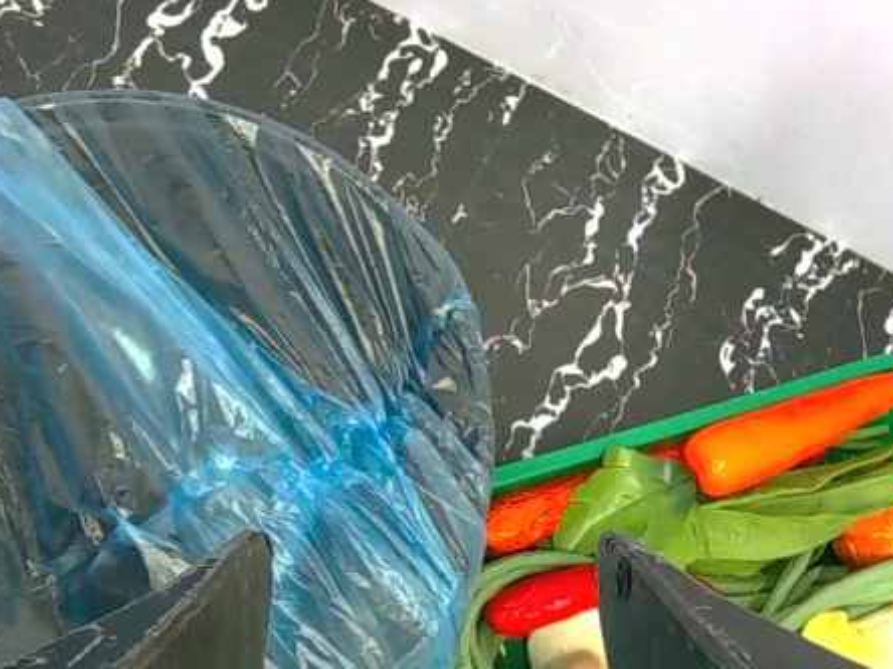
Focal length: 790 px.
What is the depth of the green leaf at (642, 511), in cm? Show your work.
True size ≈ 6.8 cm
Edge pixels: (574, 493), (682, 523)
Size in pixels = √((682 − 574)² + (523 − 493)²) = 112 px
Depth = focal length × true size / size in pixels = 790 × 6.8 / 112 = 48.0 cm
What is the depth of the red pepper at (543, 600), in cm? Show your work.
True size ≈ 2.9 cm
Edge pixels: (533, 575), (552, 621)
Size in pixels = √((552 − 533)² + (621 − 575)²) = 50 px
Depth = focal length × true size / size in pixels = 790 × 2.9 / 50 = 45.8 cm
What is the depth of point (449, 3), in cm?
58.4
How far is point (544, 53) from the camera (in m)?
0.587
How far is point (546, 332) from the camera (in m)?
0.571
